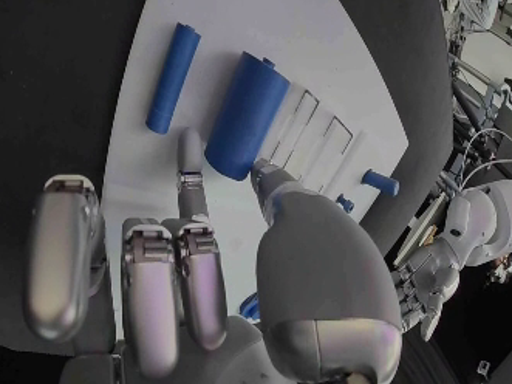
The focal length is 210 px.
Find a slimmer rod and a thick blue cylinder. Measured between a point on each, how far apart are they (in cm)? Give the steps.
Slimmer rod: at (170, 79), depth ≈ 10.1 cm
Thick blue cylinder: at (243, 115), depth ≈ 11.2 cm
Difference across the image ≈ 4.1 cm
Depth difference = 11.2 - 10.1 = 1.1 cm
Straight-line distance = √(difference across the image² + depth difference²) = √(4.1² + 1.1²) = 4.2 cm
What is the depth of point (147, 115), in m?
0.112
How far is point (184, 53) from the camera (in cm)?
9.6
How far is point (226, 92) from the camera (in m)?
0.118
